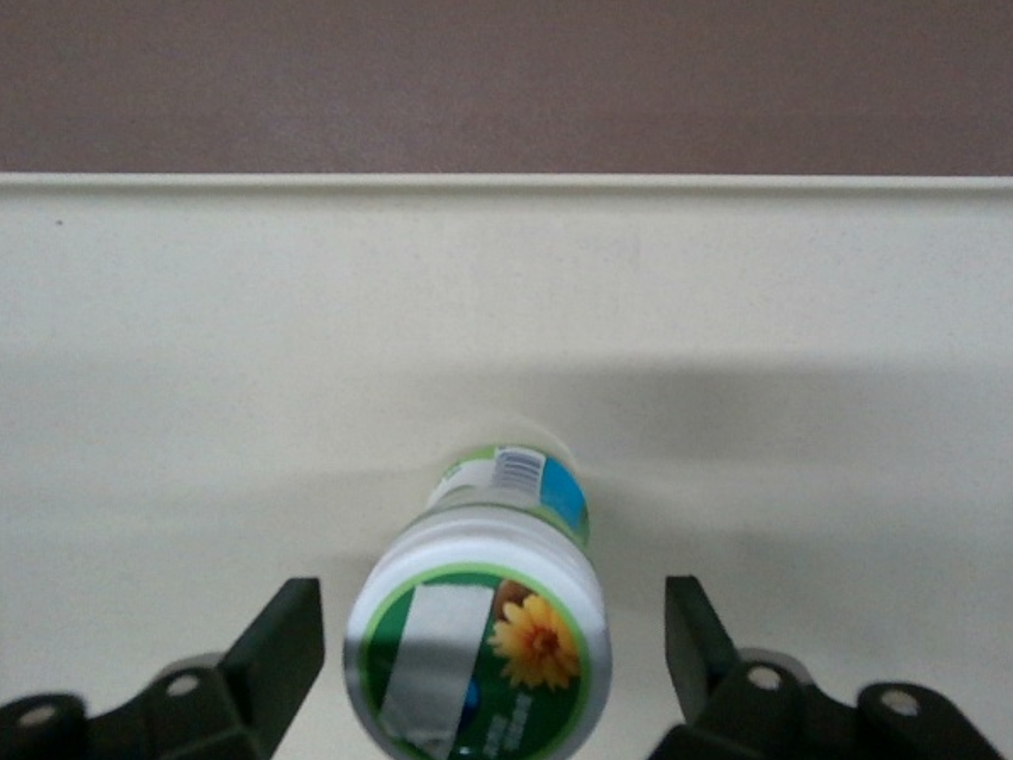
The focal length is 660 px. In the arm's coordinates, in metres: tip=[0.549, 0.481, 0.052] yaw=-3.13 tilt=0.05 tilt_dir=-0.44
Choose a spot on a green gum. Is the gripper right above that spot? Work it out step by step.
Green gum: pixel (479, 637)
Where the gripper would land: (496, 588)
Error right in the picture ≈ 0.000 m
Error up in the picture ≈ 0.001 m
Picture right, in the arm's axes = (cos(yaw), sin(yaw)) = (cos(-3.13), sin(-3.13)) = (-1.000, -0.012)
Picture up, in the arm's axes = (-sin(yaw), cos(yaw)) = (0.012, -1.000)
Move = error right × picture right + error up × picture up = 0.000 × (-1.000, -0.012) + 0.001 × (0.012, -1.000) = (0.000, -0.001) m
New position = tip + move = (0.549, 0.481) + (0.000, -0.001) = (0.549, 0.480) m
Length of the move = √(0.000² + (-0.001)²) = 0.001 m
Lined up (within 0.02 m)? 0.001 < 0.02, so yes
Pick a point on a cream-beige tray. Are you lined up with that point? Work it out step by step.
Cream-beige tray: pixel (190, 380)
Where the gripper would land: (496, 588)
Error right in the picture ≈ -0.104 m
Error up in the picture ≈ 0.043 m
Picture right, in the arm's axes = (cos(yaw), sin(yaw)) = (cos(-3.13), sin(-3.13)) = (-1.000, -0.012)
Picture up, in the arm's axes = (-sin(yaw), cos(yaw)) = (0.012, -1.000)
Move = error right × picture right + error up × picture up = -0.104 × (-1.000, -0.012) + 0.043 × (0.012, -1.000) = (0.105, -0.042) m
New position = tip + move = (0.549, 0.481) + (0.105, -0.042) = (0.654, 0.439) m
Length of the move = √(0.105² + (-0.042)²) = 0.113 m
Lined up (within 0.02 m)? 0.113 ≥ 0.02, so no
